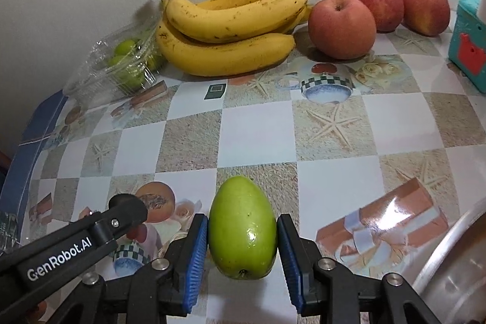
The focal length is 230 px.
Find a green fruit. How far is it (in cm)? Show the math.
Location: (242, 234)
Endpoints: (208, 227), (275, 227)
Span in pixels = 275 - 208 = 67 px
Real span ~ 3.3 cm
Distance from the camera = focal length * real span / span in pixels = 230 * 3.3 / 67 = 11.3 cm
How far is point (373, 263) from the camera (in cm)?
12.9
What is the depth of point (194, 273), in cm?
8.0
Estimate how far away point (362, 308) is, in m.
0.063
